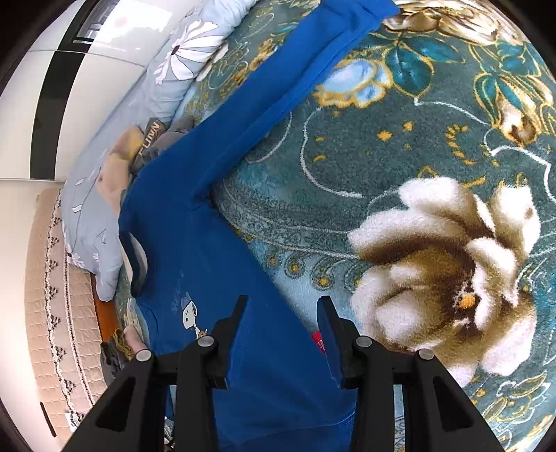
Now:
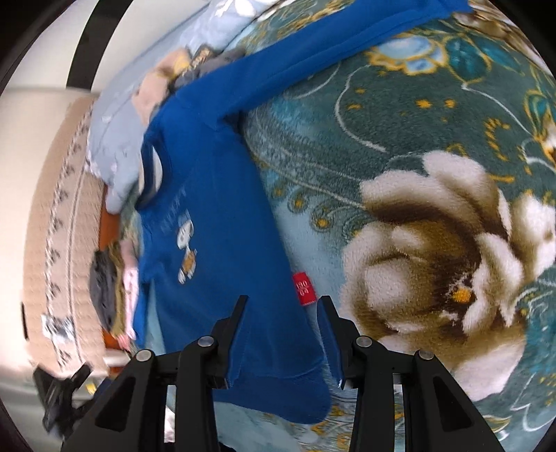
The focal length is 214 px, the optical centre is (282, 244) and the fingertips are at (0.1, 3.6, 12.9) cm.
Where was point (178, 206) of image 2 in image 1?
[180, 291]
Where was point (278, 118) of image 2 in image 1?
[248, 185]
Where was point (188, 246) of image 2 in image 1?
[196, 326]
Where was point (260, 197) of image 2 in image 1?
[255, 268]
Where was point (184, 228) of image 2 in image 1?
[187, 310]
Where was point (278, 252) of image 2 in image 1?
[288, 315]
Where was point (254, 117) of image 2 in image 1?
[223, 188]
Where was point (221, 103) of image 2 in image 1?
[188, 180]
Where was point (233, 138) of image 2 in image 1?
[210, 214]
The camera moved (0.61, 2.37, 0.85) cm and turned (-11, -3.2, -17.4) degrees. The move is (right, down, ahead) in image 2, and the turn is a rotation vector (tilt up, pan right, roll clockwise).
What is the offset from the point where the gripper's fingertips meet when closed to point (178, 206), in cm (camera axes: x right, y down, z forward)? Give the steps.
In image 1: (180, 291)
Lens distortion: too large to triangulate
Estimated depth ≈ 31.1 cm
Right of the camera ≈ -16.8 cm
Down from the camera ≈ -6.2 cm
Offset = (right, down, depth) - fingertips = (-16.8, -6.2, 31.1) - (0.1, 3.6, 12.9) = (-16.9, -9.8, 18.2) cm
If I closed now, would that point be between the fingertips? no
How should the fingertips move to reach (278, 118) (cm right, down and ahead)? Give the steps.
In image 1: (248, 185)
Lens distortion: too large to triangulate
Estimated depth ≈ 19.8 cm
Right of the camera ≈ -0.4 cm
Down from the camera ≈ -13.5 cm
Offset = (right, down, depth) - fingertips = (-0.4, -13.5, 19.8) - (0.1, 3.6, 12.9) = (-0.5, -17.1, 6.9) cm
If I closed now, would that point be between the fingertips? no
